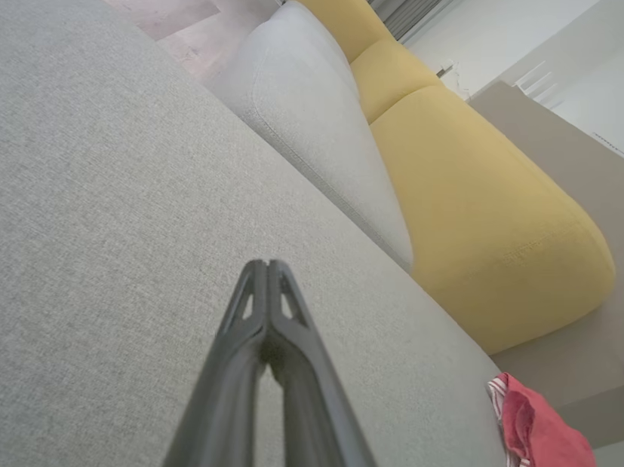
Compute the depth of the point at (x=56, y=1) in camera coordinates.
29.4 cm
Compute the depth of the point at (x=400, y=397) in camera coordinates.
35.5 cm
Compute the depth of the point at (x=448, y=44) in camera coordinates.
243.8 cm
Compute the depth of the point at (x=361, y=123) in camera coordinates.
118.4 cm
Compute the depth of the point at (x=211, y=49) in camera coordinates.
153.8 cm
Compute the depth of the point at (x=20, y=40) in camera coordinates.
22.8 cm
